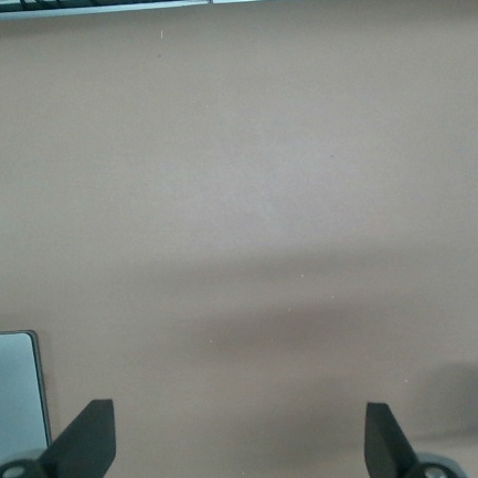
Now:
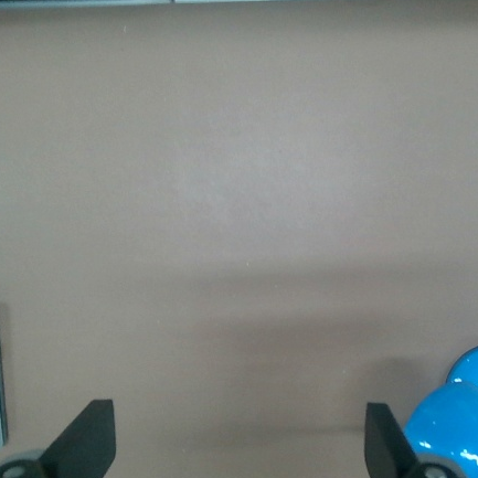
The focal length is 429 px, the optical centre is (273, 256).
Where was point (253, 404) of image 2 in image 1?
[314, 420]
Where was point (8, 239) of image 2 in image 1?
[46, 262]
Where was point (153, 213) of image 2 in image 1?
[201, 227]
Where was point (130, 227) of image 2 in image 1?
[177, 243]
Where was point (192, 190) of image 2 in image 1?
[241, 200]
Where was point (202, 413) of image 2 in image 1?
[261, 433]
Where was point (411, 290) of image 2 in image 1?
[471, 293]
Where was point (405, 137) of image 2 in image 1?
[460, 134]
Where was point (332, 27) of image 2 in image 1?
[380, 22]
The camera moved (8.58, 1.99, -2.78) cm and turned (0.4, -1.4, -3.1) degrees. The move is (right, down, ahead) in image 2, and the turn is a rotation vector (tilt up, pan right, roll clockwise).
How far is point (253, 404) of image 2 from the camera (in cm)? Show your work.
Same point in image 1: (314, 420)
Lens distortion: small
Corrected for the turn = (314, 420) rotated by (-0.4, 1.4, 3.1) degrees = (316, 426)
Parallax in x = 316 − 253 = 63 px
Pixels from centre = 316 − 273 = 43 px
Depth = (focal length × move right − pixels from centre × move ahead) / parallax = (429 × 8.58 − 43 × (-2.78)) / 63 = (3680.82 − (-119.54)) / 63 = 3800.36 / 63 = 60.3 cm
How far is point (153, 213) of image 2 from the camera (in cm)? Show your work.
Same point in image 1: (201, 227)
Lens distortion: small
Corrected for the turn = (201, 227) rotated by (-0.4, 1.4, 3.1) degrees = (213, 227)
Parallax in x = 213 − 153 = 60 px
Pixels from centre = 213 − 273 = -60 px
Depth = (focal length × move right − pixels from centre × move ahead) / parallax = (429 × 8.58 − (-60) × (-2.78)) / 60 = (3680.82 − 166.8) / 60 = 3514.02 / 60 = 58.6 cm
